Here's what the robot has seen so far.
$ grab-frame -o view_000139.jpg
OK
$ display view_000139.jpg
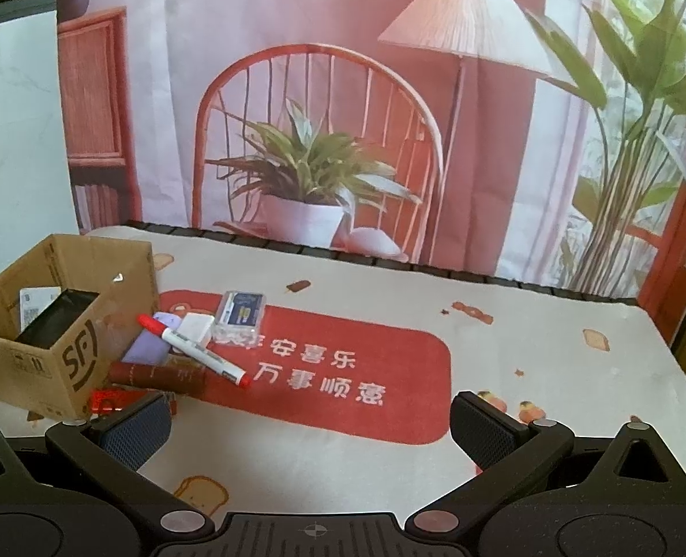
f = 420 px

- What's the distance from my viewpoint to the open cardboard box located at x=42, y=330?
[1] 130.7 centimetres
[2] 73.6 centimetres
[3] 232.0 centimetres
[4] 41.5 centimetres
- 4
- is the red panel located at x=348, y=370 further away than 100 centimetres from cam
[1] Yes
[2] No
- 2
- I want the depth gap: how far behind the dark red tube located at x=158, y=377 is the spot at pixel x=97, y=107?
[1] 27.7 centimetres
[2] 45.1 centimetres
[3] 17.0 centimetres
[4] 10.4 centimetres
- 1
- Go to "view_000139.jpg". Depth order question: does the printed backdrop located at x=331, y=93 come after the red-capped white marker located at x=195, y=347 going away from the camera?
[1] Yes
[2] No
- 1
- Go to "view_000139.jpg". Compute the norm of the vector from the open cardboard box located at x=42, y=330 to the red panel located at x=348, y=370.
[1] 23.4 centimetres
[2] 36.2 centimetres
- 2
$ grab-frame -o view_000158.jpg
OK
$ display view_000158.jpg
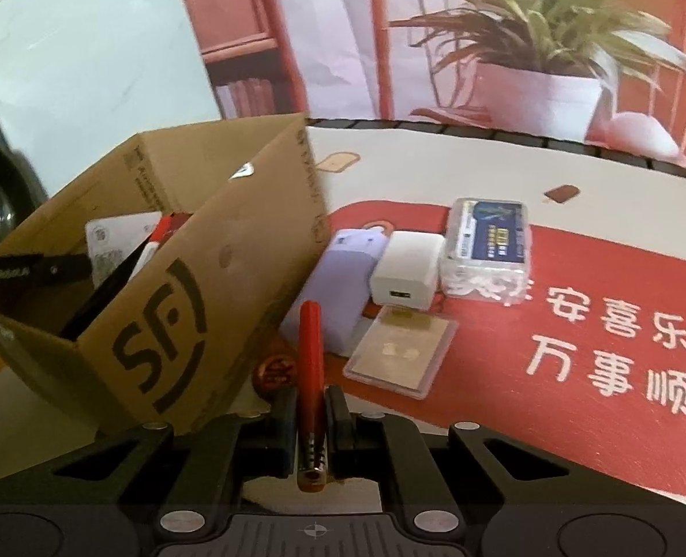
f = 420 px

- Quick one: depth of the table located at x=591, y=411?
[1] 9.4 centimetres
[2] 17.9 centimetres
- 2
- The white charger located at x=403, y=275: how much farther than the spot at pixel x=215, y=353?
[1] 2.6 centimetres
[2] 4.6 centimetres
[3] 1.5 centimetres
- 2
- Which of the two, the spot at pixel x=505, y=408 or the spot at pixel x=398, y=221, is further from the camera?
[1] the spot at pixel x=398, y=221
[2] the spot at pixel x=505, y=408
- 1
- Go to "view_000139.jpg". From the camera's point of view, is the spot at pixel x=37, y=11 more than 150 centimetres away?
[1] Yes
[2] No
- 2
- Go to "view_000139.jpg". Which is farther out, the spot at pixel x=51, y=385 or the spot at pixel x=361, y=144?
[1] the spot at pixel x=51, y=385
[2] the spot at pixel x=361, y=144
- 2
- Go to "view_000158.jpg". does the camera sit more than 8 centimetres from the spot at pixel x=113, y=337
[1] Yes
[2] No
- 1
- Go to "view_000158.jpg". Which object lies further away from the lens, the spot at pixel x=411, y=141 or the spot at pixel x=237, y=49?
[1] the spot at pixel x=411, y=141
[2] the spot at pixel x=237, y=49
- 2
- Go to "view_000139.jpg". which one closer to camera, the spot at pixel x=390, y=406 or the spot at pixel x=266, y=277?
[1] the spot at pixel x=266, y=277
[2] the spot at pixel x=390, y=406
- 2
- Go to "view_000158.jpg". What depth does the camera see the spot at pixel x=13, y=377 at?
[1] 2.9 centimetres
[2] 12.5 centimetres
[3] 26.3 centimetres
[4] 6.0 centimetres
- 3
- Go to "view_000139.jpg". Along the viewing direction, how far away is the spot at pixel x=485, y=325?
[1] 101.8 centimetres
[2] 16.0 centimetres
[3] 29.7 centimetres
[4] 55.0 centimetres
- 4
